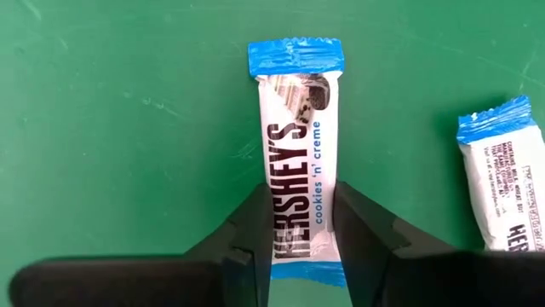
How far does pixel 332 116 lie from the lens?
0.312 ft

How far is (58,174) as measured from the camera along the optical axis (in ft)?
0.334

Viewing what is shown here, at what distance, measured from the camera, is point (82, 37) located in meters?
0.094

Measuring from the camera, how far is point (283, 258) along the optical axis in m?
0.103

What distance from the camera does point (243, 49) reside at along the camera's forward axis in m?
0.097

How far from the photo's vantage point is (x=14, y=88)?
0.096 meters

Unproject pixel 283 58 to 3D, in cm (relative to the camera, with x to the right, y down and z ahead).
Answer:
(0.4, -3.1, 9.3)

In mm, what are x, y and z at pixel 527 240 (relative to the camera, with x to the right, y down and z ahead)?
(101, 35, 108)

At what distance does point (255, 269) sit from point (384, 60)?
8.4cm

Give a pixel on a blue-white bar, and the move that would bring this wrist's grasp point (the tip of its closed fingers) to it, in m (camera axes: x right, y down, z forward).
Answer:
[298, 153], offset (-0.001, -0.018, -0.013)

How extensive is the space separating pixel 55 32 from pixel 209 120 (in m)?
0.059

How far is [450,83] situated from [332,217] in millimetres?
67

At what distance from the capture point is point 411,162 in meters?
0.107

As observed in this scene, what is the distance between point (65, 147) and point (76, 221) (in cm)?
2.9

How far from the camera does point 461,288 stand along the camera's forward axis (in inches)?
1.57
